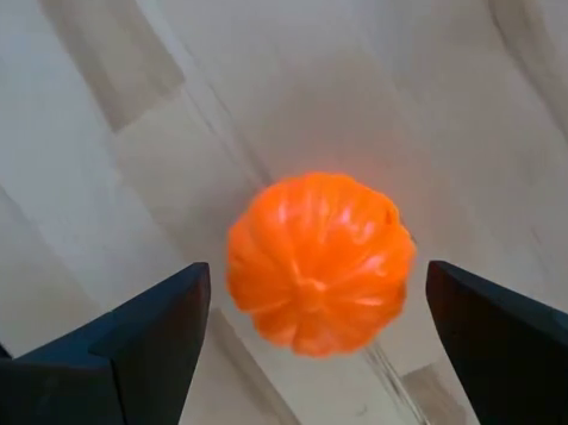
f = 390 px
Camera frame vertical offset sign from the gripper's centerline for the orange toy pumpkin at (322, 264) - up
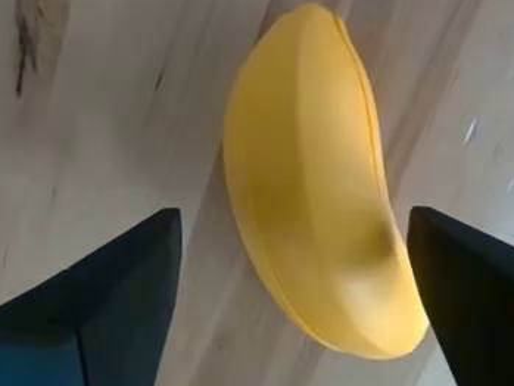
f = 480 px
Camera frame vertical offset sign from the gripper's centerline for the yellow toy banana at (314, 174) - up
